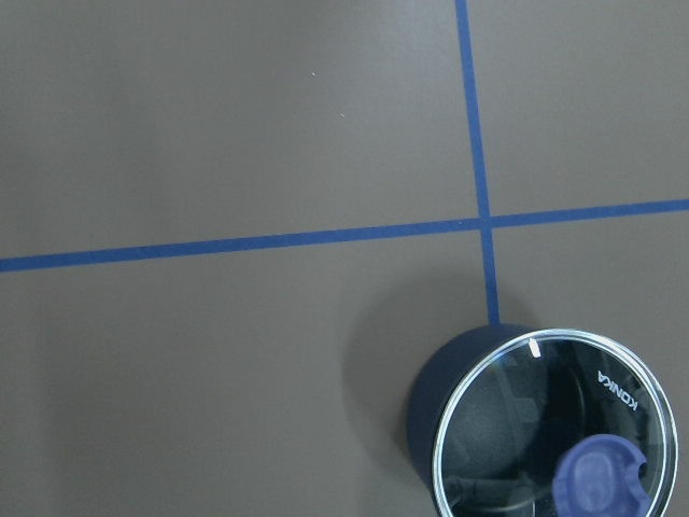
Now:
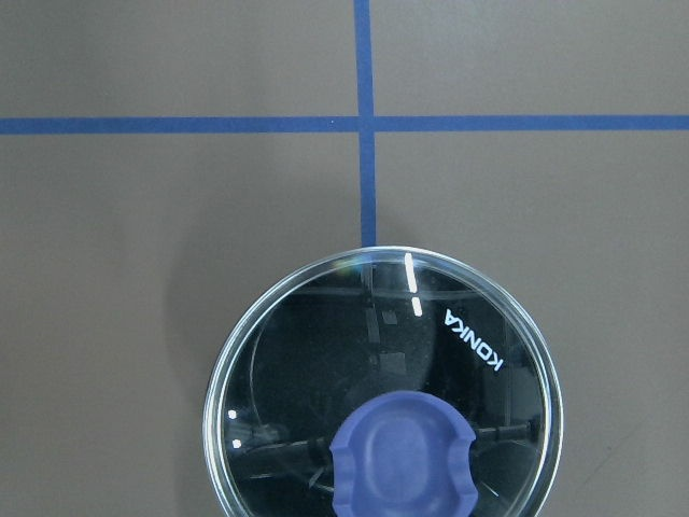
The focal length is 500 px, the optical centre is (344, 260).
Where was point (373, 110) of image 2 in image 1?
[489, 212]
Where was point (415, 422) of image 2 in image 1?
[603, 455]
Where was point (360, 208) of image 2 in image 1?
[485, 287]
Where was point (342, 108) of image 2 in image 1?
[467, 212]
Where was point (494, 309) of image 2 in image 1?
[617, 364]
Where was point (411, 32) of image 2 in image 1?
[513, 151]
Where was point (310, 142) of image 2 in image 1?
[445, 240]
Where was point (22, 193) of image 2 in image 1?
[228, 298]
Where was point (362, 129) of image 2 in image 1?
[482, 227]
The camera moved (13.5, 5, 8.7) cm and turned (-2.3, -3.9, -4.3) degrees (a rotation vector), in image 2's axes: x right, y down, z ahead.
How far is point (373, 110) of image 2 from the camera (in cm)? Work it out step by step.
In image 1: (489, 212)
Lens distortion: small
Corrected for the turn = (489, 212) rotated by (2.3, 3.9, 4.3) degrees = (531, 203)
Parallax in x = 531 − 373 = 158 px
Pixels from centre = 531 − 344 = 187 px
Depth = (focal length × move right − pixels from centre × move ahead) / parallax = (500 × 13.5 − 187 × 8.7) / 158 = (6750 − 1626.9) / 158 = 5123.1 / 158 = 32.4 cm
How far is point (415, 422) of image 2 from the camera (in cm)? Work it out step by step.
In image 1: (603, 455)
Lens distortion: small
Corrected for the turn = (603, 455) rotated by (2.3, 3.9, 4.3) degrees = (628, 459)
Parallax in x = 628 − 415 = 213 px
Pixels from centre = 628 − 344 = 284 px
Depth = (focal length × move right − pixels from centre × move ahead) / parallax = (500 × 13.5 − 284 × 8.7) / 213 = (6750 − 2470.8) / 213 = 4279.2 / 213 = 20.1 cm
